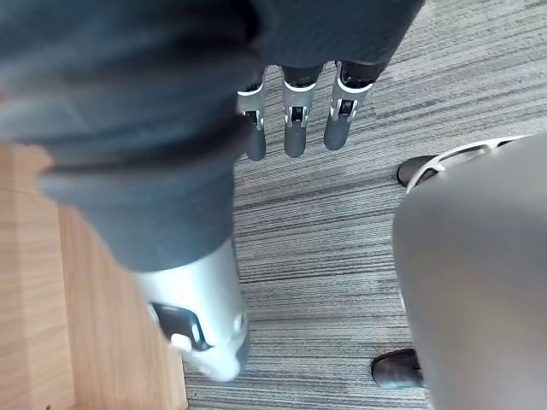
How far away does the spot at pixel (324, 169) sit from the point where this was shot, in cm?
61.9 cm.

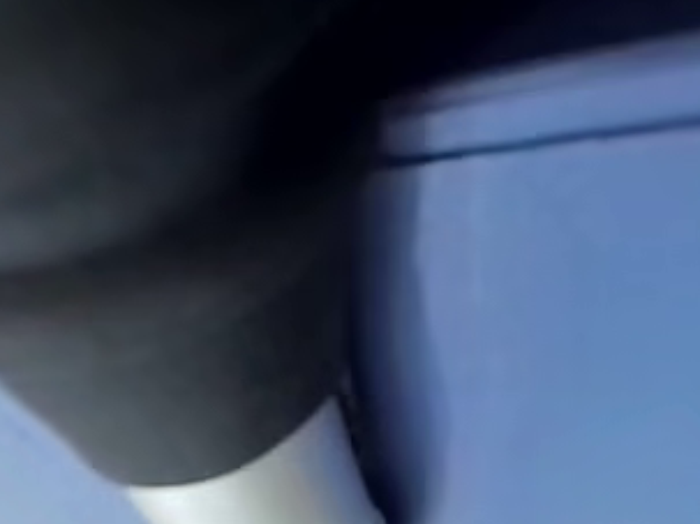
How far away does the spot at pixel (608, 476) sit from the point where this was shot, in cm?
7.1 cm.

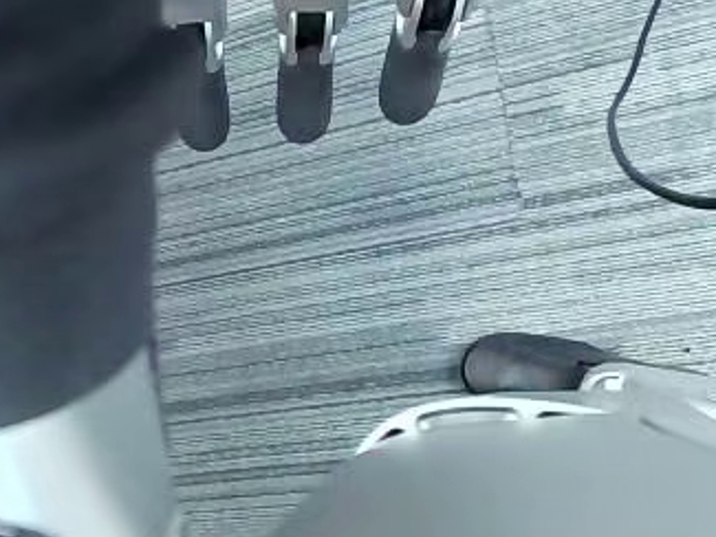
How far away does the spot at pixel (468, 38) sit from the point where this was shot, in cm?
65.5 cm.

